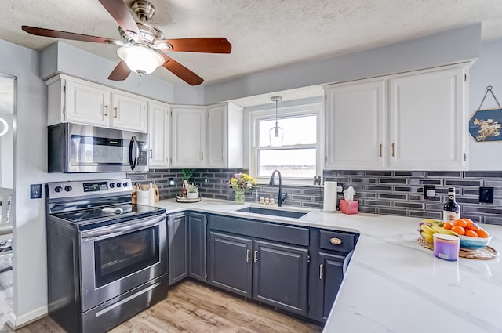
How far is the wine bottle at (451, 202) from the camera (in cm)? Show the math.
Edge pixels: (451, 187), (451, 222)
Real size ≈ 24.4 cm
Apparent size = 222 - 187 = 35 px
Focal length ≈ 240 px
Depth = focal length · real size / apparent size = 240 · 24.4 / 35 = 167.3 cm
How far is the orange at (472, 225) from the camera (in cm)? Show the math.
Edge pixels: (461, 219), (477, 230)
Real size ≈ 11.1 cm
Apparent size = √((477 - 461)² + (230 - 219)²) = 19 px
Depth = focal length · real size / apparent size = 240 · 11.1 / 19 = 140.2 cm
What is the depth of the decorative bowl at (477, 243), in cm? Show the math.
Edge pixels: (459, 237), (491, 238)
Real size ≈ 16.8 cm
Apparent size = √((491 - 459)² + (238 - 237)²) = 32 px
Depth = focal length · real size / apparent size = 240 · 16.8 / 32 = 126.0 cm
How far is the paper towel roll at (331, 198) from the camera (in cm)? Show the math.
Edge pixels: (330, 181), (329, 212)
Real size ≈ 30.2 cm
Apparent size = √((330 - 329)² + (212 - 181)²) = 31 px
Depth = focal length · real size / apparent size = 240 · 30.2 / 31 = 233.8 cm
